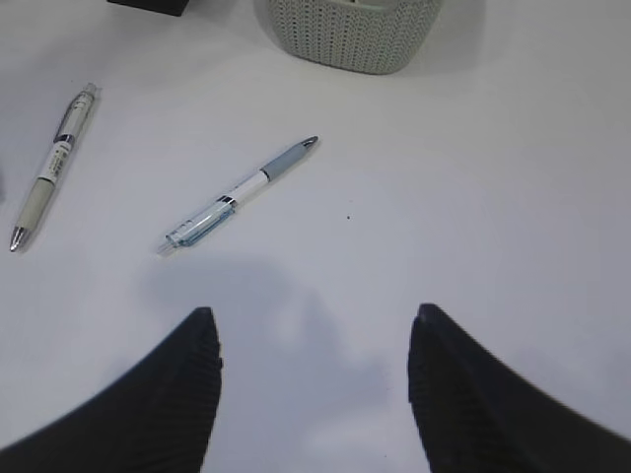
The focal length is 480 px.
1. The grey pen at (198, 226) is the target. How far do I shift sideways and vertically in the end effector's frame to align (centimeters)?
Move 7 centimeters left and 7 centimeters down.
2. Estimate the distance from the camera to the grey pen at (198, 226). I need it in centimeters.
Roughly 33 centimeters from the viewpoint.
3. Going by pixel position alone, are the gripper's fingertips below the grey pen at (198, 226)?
Yes.
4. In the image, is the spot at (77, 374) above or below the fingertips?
In the image, the spot at (77, 374) is below the fingertips.
